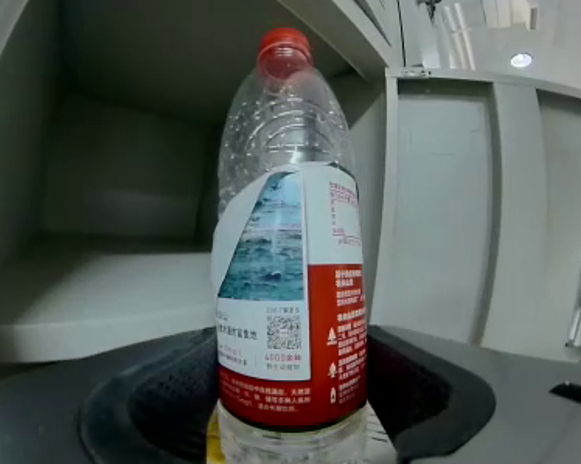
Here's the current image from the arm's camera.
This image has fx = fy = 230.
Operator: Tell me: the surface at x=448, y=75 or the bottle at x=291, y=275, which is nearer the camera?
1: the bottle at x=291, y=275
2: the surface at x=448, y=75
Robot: 1: the bottle at x=291, y=275
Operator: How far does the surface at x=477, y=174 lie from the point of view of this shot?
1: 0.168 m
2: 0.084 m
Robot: 1: 0.168 m
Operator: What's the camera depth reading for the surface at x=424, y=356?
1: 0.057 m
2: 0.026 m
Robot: 1: 0.057 m
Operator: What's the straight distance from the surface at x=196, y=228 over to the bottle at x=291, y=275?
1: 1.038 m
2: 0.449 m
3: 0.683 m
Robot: 2: 0.449 m
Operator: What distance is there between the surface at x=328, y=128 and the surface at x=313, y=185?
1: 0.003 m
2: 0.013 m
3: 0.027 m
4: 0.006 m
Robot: 3: 0.027 m
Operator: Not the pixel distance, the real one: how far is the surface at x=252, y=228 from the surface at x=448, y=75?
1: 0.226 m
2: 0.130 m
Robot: 1: 0.226 m
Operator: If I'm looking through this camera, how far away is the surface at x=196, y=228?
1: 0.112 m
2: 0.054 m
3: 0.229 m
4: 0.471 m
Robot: 4: 0.471 m
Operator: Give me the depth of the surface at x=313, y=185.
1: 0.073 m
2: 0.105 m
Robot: 1: 0.073 m
